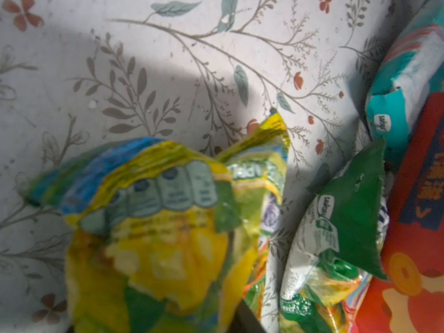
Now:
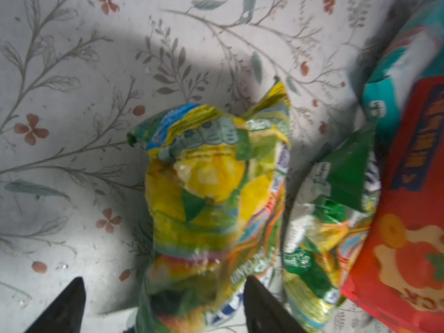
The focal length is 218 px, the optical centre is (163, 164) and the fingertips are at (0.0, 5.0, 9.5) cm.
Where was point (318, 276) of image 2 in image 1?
[321, 329]
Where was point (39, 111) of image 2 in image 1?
out of view
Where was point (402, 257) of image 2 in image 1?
[417, 308]
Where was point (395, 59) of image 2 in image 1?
[403, 65]
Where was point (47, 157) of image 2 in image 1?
out of view
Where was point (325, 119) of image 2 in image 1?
[322, 137]
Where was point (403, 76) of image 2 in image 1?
[413, 85]
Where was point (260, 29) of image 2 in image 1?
[244, 37]
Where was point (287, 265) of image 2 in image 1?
[285, 312]
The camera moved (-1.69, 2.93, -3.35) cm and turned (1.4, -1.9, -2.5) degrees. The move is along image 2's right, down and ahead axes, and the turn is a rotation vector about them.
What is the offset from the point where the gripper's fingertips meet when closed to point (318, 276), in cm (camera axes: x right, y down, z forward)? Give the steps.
Same point in image 1: (321, 329)
Lens distortion: small
Without the rotation = (321, 329) rotated by (-1.4, 1.9, 2.5) degrees = (328, 349)
Disparity in y = 349 - 276 = 73 px
Pixels from centre = 349 - 164 = 185 px
Depth = (focal length * move down - pixels from centre * move ahead) / disparity = (218 * 2.93 - 185 * (-3.35)) / 73 = (638.74 - (-619.75)) / 73 = 1258.49 / 73 = 17.2 cm
Right of the camera ~ 12.2 cm
Down from the camera ~ 8.3 cm
From the fingertips = (right, down, depth) - fingertips = (12.2, 8.3, 17.2) - (0.0, 5.0, 9.5) = (12.2, 3.3, 7.7) cm
Would the fingertips close on that exact spot? no
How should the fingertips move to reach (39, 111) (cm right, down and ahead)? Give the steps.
Same point in image 1: out of view, so can't triangulate
Depth ~ 11.0 cm
Right of the camera ~ -6.2 cm
Down from the camera ~ -2.5 cm
From the fingertips = (right, down, depth) - fingertips = (-6.2, -2.5, 11.0) - (0.0, 5.0, 9.5) = (-6.2, -7.5, 1.5) cm
Would the fingertips close on that exact spot? no
